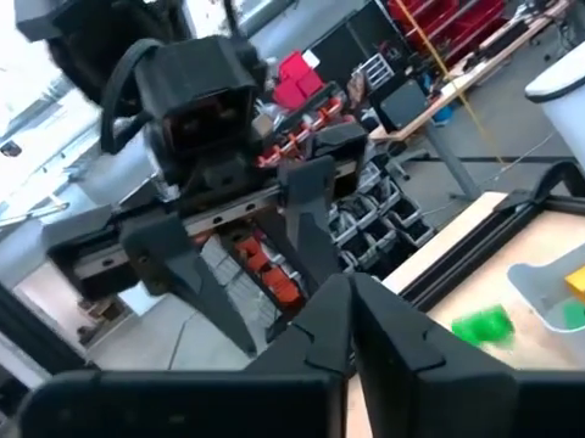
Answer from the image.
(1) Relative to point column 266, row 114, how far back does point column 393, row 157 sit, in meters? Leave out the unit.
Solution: 2.06
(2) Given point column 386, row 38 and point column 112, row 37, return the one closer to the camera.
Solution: point column 112, row 37
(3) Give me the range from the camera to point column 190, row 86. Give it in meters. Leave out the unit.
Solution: 0.18
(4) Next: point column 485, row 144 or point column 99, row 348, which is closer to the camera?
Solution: point column 485, row 144
